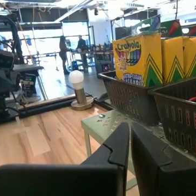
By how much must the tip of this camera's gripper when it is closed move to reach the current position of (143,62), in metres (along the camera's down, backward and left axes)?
(-0.059, -0.085, -0.030)

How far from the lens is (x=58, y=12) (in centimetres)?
432.3

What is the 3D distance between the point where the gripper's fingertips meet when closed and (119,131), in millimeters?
22

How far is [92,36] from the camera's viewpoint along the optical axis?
461.6 centimetres

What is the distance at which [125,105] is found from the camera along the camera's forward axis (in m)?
0.23

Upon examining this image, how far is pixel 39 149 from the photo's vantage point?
47.3cm

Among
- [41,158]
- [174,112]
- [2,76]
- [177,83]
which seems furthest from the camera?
[2,76]

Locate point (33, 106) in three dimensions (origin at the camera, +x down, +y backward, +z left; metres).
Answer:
(0.037, -0.803, 0.280)

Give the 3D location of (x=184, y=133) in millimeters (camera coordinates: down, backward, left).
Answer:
(30, -143, -74)

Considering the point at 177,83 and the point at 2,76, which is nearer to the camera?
the point at 177,83

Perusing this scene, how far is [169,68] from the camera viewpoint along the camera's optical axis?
0.20m

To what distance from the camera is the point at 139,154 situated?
77mm

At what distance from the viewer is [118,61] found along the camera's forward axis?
0.24 metres

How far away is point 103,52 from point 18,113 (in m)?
4.25

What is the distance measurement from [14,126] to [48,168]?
2.226 ft

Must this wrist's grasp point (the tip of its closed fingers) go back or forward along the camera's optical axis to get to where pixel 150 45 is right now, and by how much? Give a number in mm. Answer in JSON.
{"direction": "forward", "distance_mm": 78}

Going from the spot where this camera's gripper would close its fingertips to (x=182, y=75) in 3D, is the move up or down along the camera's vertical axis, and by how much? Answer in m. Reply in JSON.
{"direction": "up", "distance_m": 0.047}

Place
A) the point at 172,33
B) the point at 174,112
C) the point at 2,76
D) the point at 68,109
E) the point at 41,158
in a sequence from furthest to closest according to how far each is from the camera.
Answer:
the point at 68,109, the point at 2,76, the point at 41,158, the point at 172,33, the point at 174,112

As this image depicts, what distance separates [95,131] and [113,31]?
15.546 feet

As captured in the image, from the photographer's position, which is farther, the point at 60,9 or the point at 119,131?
the point at 60,9

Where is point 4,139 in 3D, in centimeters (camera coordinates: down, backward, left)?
(12.4, -55.7, 27.9)

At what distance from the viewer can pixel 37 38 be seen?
429.4cm

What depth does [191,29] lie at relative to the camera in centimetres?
21.8

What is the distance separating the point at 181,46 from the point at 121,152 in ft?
0.57

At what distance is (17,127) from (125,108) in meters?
0.51

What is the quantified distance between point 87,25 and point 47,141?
14.647ft
